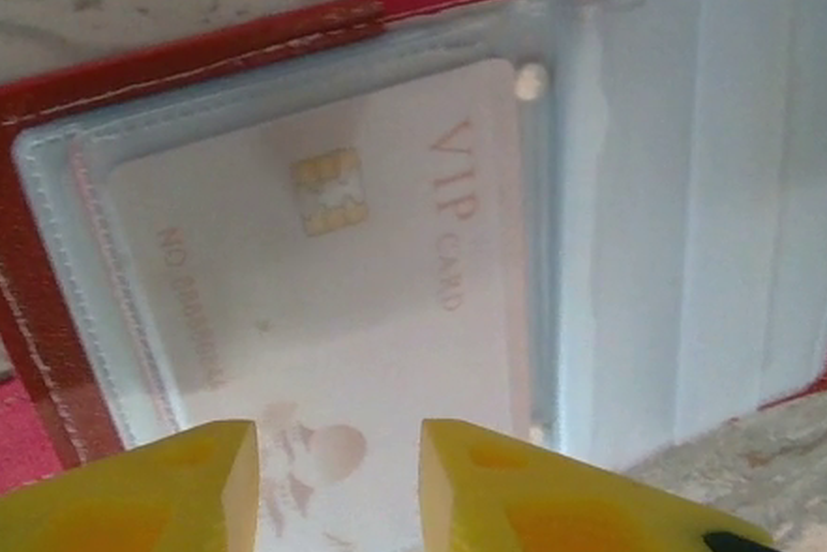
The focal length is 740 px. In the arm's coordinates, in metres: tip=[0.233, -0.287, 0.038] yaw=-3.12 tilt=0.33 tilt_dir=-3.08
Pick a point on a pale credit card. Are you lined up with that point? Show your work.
Pale credit card: pixel (321, 261)
Where the gripper would land: (298, 372)
Error right in the picture ≈ 0.004 m
Error up in the picture ≈ 0.019 m
Picture right, in the arm's axes = (cos(yaw), sin(yaw)) = (cos(-3.12), sin(-3.12)) = (-1.000, -0.022)
Picture up, in the arm's axes = (-sin(yaw), cos(yaw)) = (0.022, -1.000)
Move = error right × picture right + error up × picture up = 0.004 × (-1.000, -0.022) + 0.019 × (0.022, -1.000) = (-0.004, -0.019) m
New position = tip + move = (0.233, -0.287) + (-0.004, -0.019) = (0.229, -0.306) m
Distance to move = √((-0.004)² + (-0.019)²) = 0.019 m
Lined up (within 0.02 m)? 0.019 < 0.02, so yes
